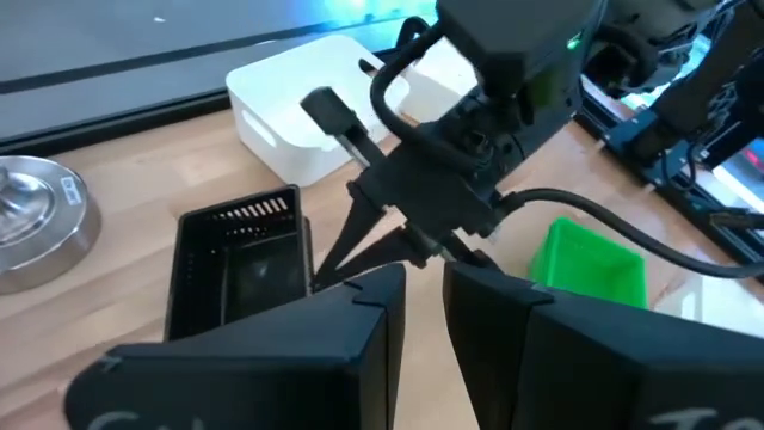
left or right of the jaws: the green basket seen at column 581, row 264
Right.
The green basket seen at column 581, row 264: still ahead of the fingertips after they advance 210 millimetres in the direction they face? (yes/no)
Yes.
